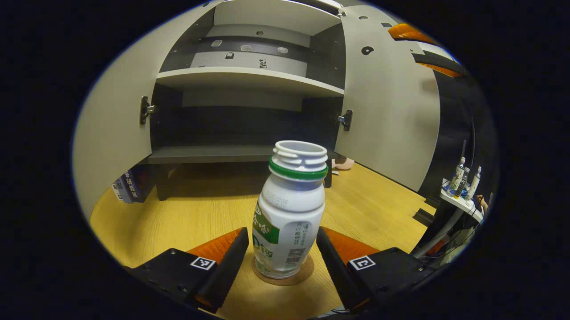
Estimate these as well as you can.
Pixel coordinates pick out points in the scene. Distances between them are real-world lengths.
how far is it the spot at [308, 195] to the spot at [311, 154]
3.1 cm
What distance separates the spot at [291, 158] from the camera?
8.6 cm
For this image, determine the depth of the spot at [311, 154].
8.5 cm
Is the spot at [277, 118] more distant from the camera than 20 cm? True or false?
true
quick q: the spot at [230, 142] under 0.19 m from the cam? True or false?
false
